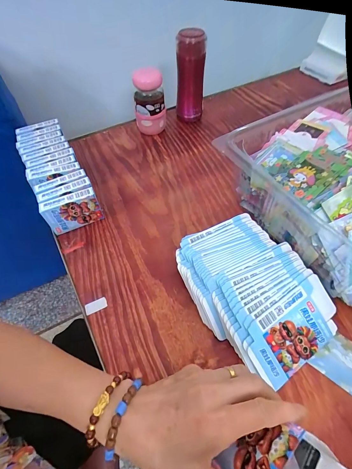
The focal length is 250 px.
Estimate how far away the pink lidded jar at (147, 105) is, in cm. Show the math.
Opposite edges: (146, 67), (152, 135)
Physical size ≈ 16.1 cm
Size in pixels = √((152 − 146)² + (135 − 67)²) = 68 px
Distance = focal length × physical size / size in pixels = 250 × 16.1 / 68 = 59.2 cm
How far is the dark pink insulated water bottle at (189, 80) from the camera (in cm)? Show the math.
Opposite edges: (191, 27), (191, 122)
Physical size ≈ 22.1 cm
Size in pixels = 122 − 27 = 95 px
Distance = focal length × physical size / size in pixels = 250 × 22.1 / 95 = 58.2 cm
